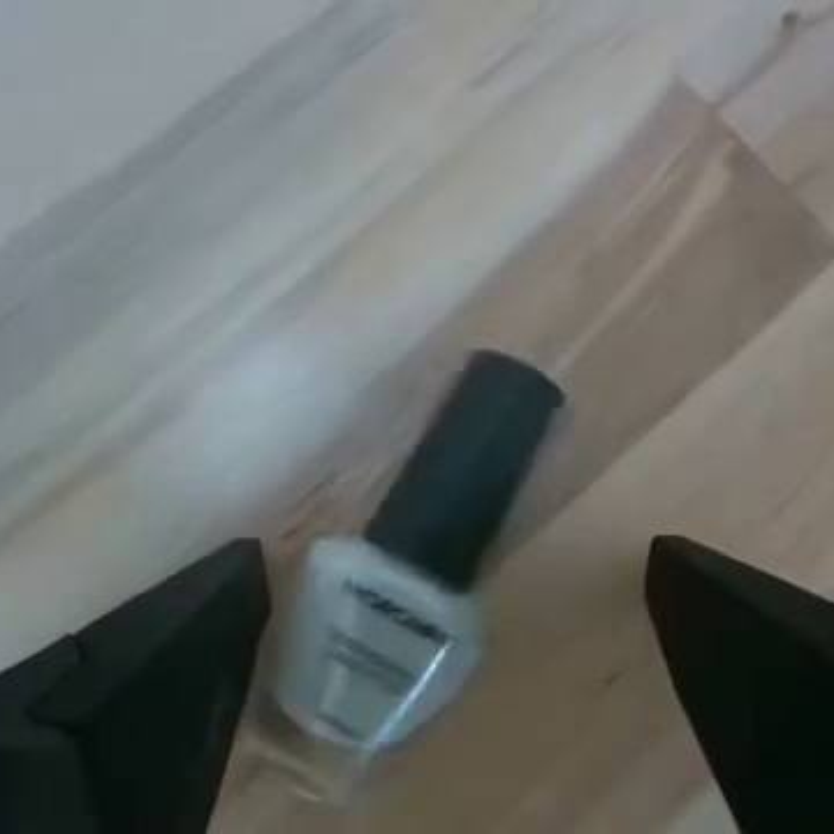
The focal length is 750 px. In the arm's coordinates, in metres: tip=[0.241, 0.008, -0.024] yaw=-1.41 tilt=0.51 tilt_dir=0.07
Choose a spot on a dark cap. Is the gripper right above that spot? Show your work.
Dark cap: pixel (464, 473)
Going straight down, the gripper lands at: (463, 555)
Gap right in the picture ~ 0.000 m
Gap up in the picture ~ 0.012 m
Picture right, in the arm's axes = (cos(yaw), sin(yaw)) = (cos(-1.41), sin(-1.41)) = (0.160, -0.987)
Picture up, in the arm's axes = (-sin(yaw), cos(yaw)) = (0.987, 0.160)
Move = gap right * picture right + gap up * picture up = 0.000 * (0.160, -0.987) + 0.012 * (0.987, 0.160) = (0.012, 0.002) m
Goal = tip + move = (0.241, 0.008) + (0.012, 0.002) = (0.253, 0.010) m
Distance to move = sqrt(0.012**2 + 0.002**2) = 0.012 m
Lined up (within 0.02 m)? 0.012 < 0.02, so yes
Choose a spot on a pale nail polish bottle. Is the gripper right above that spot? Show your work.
Pale nail polish bottle: pixel (371, 661)
Going straight down, the gripper lands at: (463, 555)
Gap right in the picture ~ -0.013 m
Gap up in the picture ~ -0.013 m
Picture right, in the arm's axes = (cos(yaw), sin(yaw)) = (cos(-1.41), sin(-1.41)) = (0.160, -0.987)
Picture up, in the arm's axes = (-sin(yaw), cos(yaw)) = (0.987, 0.160)
Move = gap right * picture right + gap up * picture up = -0.013 * (0.160, -0.987) + (-0.013) * (0.987, 0.160) = (-0.015, 0.011) m
Goal = tip + move = (0.241, 0.008) + (-0.015, 0.011) = (0.226, 0.019) m
Distance to move = sqrt((-0.015)**2 + 0.011**2) = 0.019 m
Lined up (within 0.02 m)? 0.019 < 0.02, so yes
